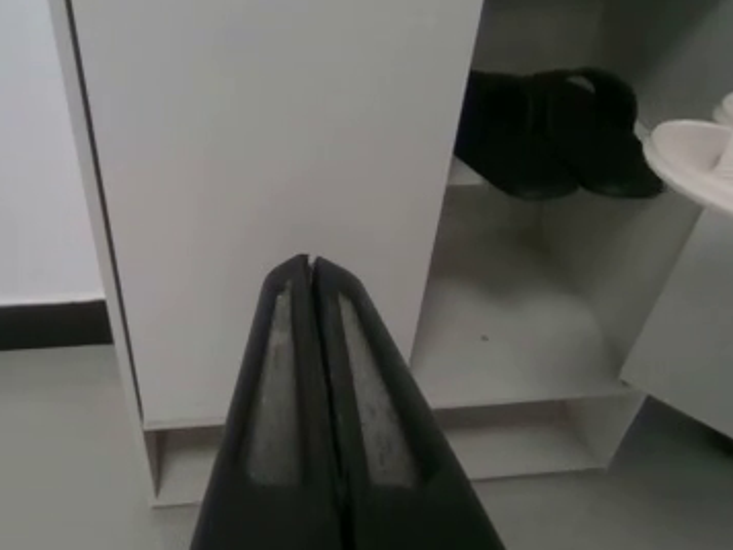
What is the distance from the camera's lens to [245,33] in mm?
358

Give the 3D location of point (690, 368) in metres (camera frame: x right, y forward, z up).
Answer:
(0.254, 0.585, -0.075)

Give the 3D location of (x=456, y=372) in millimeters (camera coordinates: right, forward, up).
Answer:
(79, 631, -88)

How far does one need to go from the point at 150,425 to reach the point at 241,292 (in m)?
0.155

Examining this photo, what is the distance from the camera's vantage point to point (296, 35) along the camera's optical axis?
36.6 cm

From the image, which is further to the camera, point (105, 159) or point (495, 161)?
point (495, 161)

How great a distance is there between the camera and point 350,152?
41.9cm

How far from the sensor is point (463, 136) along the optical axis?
0.551 meters

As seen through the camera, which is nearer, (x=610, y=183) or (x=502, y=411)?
(x=610, y=183)

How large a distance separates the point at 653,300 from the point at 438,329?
0.180m

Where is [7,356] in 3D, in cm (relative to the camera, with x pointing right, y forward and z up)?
(-41.1, 72.2, -9.2)

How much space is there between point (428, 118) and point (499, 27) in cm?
27.5

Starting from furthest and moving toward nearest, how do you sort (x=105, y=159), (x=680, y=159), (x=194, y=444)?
(x=194, y=444) > (x=105, y=159) > (x=680, y=159)

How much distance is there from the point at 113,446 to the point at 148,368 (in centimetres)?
21.9

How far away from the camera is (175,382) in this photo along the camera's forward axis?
505 millimetres

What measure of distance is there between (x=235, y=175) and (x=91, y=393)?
1.350ft

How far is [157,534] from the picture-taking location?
59.5cm

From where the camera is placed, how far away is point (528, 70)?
676mm

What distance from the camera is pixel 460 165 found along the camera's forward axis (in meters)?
0.540

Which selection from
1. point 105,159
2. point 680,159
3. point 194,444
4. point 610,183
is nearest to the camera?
point 680,159

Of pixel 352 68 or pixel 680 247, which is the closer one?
pixel 352 68

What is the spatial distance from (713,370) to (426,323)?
234 millimetres

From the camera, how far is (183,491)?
0.620 metres
